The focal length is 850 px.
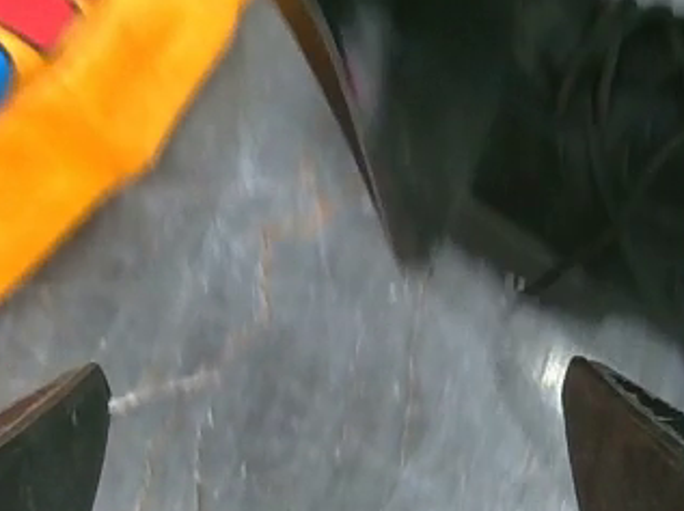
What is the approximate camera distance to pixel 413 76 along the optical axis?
169mm

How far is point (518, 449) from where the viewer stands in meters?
0.317

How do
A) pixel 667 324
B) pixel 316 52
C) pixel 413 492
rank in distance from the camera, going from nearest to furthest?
1. pixel 316 52
2. pixel 667 324
3. pixel 413 492

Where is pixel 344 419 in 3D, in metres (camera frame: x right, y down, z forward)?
(0.001, 0.063, 0.323)

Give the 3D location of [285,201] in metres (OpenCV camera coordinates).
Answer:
(-0.023, -0.022, 0.351)

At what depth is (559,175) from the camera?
28.4 centimetres

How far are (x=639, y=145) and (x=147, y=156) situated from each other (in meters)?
0.171

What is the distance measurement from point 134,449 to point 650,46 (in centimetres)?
23.3

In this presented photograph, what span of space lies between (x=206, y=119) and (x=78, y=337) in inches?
4.16

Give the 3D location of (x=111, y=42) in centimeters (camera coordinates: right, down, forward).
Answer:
(-8.2, -7.6, 30.1)

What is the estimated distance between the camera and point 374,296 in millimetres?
337

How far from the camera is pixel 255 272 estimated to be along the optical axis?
1.123ft

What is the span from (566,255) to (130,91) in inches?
6.56

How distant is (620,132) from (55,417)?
0.207 metres

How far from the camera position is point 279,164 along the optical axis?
0.356 m

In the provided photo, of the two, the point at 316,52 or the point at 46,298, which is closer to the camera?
the point at 316,52

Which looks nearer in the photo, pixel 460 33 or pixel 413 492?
pixel 460 33

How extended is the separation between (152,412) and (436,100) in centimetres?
20.0

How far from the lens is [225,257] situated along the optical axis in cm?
34.5

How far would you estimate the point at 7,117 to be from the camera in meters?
0.282

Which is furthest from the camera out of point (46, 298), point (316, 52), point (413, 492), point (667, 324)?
point (46, 298)

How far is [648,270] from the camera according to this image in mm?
277

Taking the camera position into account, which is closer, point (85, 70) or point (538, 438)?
point (85, 70)
